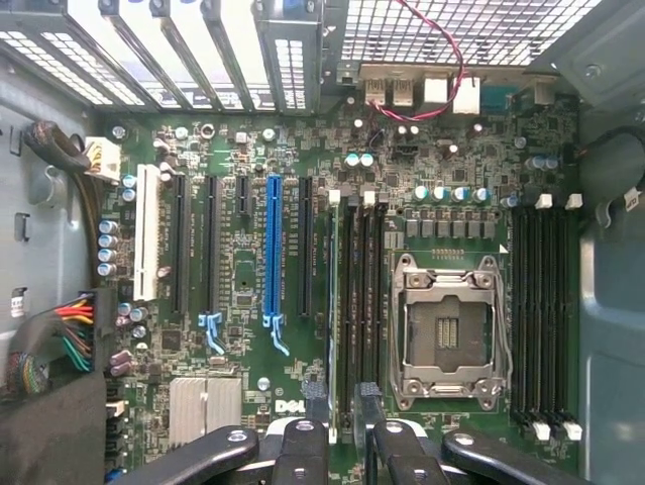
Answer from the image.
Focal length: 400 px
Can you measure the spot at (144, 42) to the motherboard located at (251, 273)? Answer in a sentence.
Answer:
From the spot at (144, 42) to the motherboard located at (251, 273) it is 14.4 centimeters.
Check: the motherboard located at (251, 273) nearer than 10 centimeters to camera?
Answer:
no
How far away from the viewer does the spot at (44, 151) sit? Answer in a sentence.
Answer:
From the lens, the spot at (44, 151) is about 20.3 centimeters away.
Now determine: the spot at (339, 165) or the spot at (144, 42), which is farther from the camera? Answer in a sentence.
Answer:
When the spot at (339, 165) and the spot at (144, 42) are compared by camera distance, the farther is the spot at (339, 165).
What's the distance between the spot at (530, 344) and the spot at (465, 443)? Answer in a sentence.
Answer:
Taking depth into account, the spot at (530, 344) and the spot at (465, 443) are 19.6 centimeters apart.
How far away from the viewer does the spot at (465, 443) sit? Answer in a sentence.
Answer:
In camera coordinates, the spot at (465, 443) has a depth of 9.9 centimeters.
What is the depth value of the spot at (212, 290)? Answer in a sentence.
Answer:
From the lens, the spot at (212, 290) is about 25.6 centimeters away.
